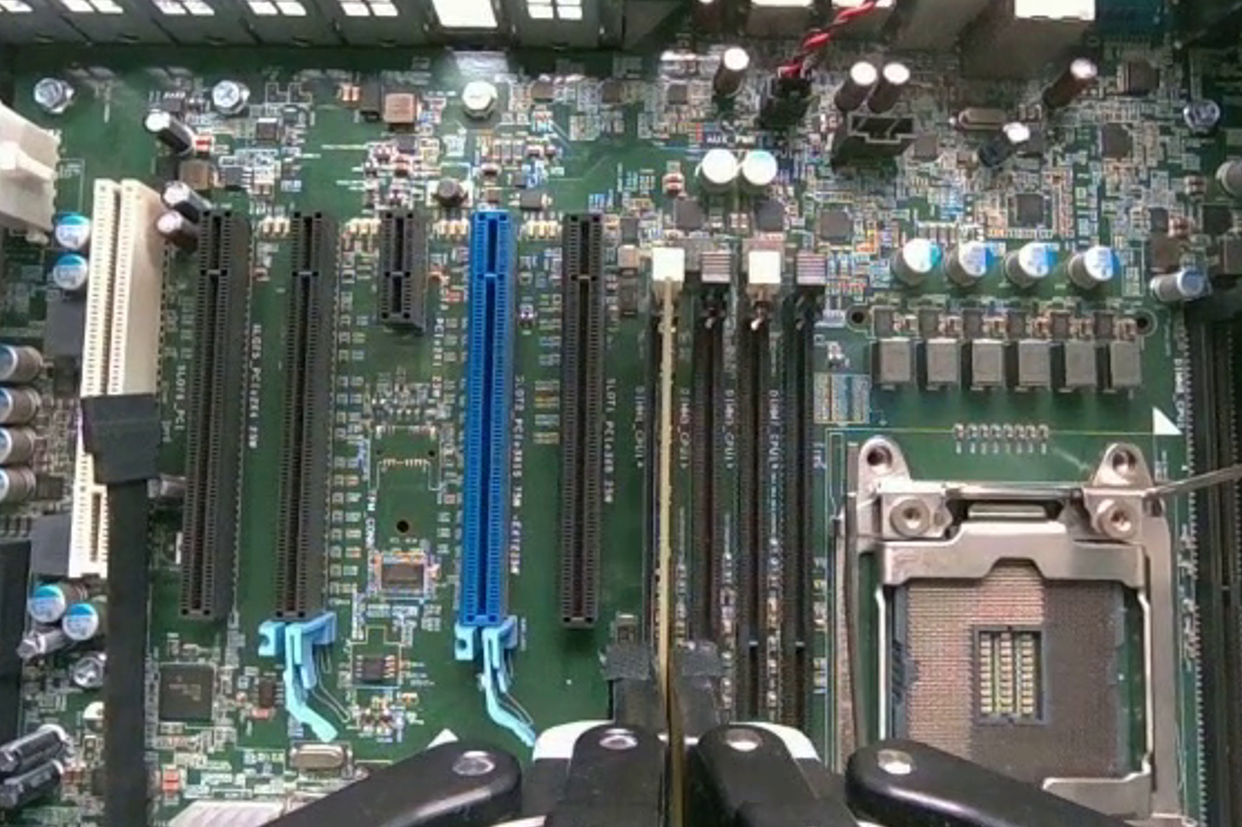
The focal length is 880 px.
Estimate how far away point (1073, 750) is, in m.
0.190
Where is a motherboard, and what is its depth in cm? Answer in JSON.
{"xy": [547, 362], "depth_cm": 20.1}
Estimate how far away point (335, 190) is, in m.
0.204
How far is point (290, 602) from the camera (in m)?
0.190
